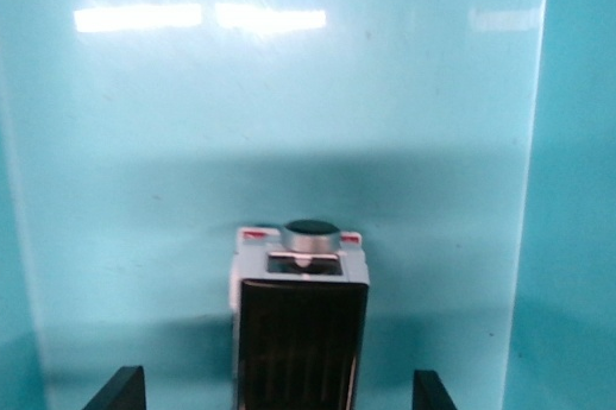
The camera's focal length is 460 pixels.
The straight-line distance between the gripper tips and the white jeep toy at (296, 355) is 0.015 meters.
